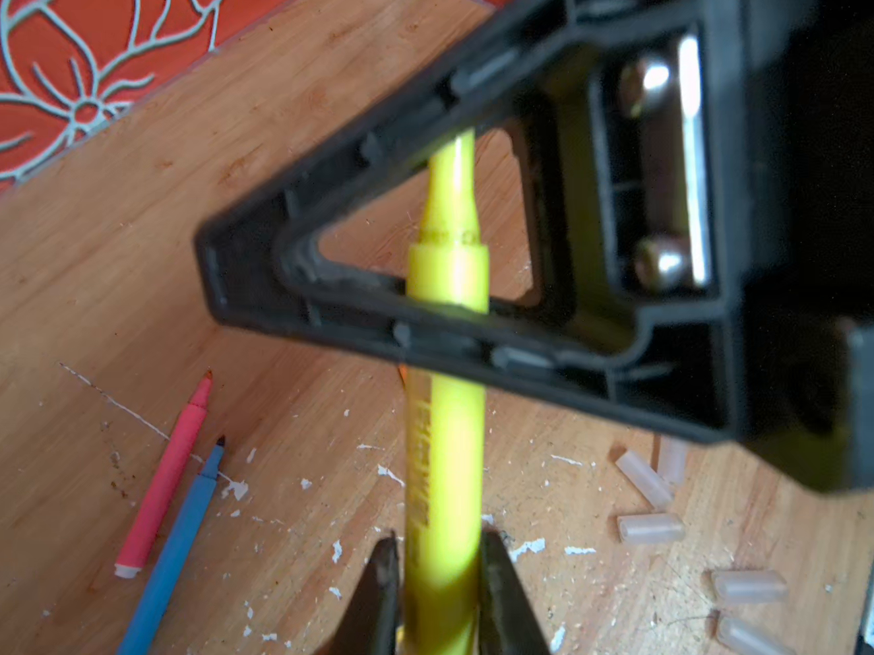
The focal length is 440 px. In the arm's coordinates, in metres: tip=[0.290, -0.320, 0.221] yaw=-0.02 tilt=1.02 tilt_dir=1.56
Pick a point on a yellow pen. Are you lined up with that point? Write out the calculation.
Yellow pen: pixel (447, 278)
Spot straight below the gripper: (425, 562)
Offset right in the image ≈ 0.005 m
Offset up in the image ≈ 0.038 m
Image right, in the arm's axes = (cos(yaw), sin(yaw)) = (cos(-0.02), sin(-0.02)) = (1.000, -0.020)
Image up, in the arm's axes = (-sin(yaw), cos(yaw)) = (0.020, 1.000)
Move = offset right · image right + offset up · image up = 0.005 · (1.000, -0.020) + 0.038 · (0.020, 1.000) = (0.006, 0.038) m
Target = tip + move = (0.290, -0.320) + (0.006, 0.038) = (0.296, -0.282) m
Distance to move = √(0.006² + 0.038²) = 0.038 m
Lined up (within 0.02 m)? 0.038 ≥ 0.02, so no
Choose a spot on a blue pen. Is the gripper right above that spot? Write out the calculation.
Blue pen: pixel (144, 624)
Spot straight below the gripper: (425, 562)
Offset right in the image ≈ -0.163 m
Offset up in the image ≈ -0.016 m
Image right, in the arm's axes = (cos(yaw), sin(yaw)) = (cos(-0.02), sin(-0.02)) = (1.000, -0.020)
Image up, in the arm's axes = (-sin(yaw), cos(yaw)) = (0.020, 1.000)
Move = offset right · image right + offset up · image up = -0.163 · (1.000, -0.020) + (-0.016) · (0.020, 1.000) = (-0.163, -0.013) m
Target = tip + move = (0.290, -0.320) + (-0.163, -0.013) = (0.127, -0.333) m
Distance to move = √((-0.163)² + (-0.013)²) = 0.164 m
Lined up (within 0.02 m)? 0.164 ≥ 0.02, so no
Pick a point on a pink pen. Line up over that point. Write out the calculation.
Pink pen: pixel (135, 553)
Spot straight below the gripper: (425, 562)
Offset right in the image ≈ -0.178 m
Offset up in the image ≈ 0.017 m
Image right, in the arm's axes = (cos(yaw), sin(yaw)) = (cos(-0.02), sin(-0.02)) = (1.000, -0.020)
Image up, in the arm's axes = (-sin(yaw), cos(yaw)) = (0.020, 1.000)
Move = offset right · image right + offset up · image up = -0.178 · (1.000, -0.020) + 0.017 · (0.020, 1.000) = (-0.178, 0.021) m
Target = tip + move = (0.290, -0.320) + (-0.178, 0.021) = (0.112, -0.299) m
Distance to move = √((-0.178)² + 0.021²) = 0.179 m
Lined up before moving (within 0.02 m)? 0.179 ≥ 0.02, so no
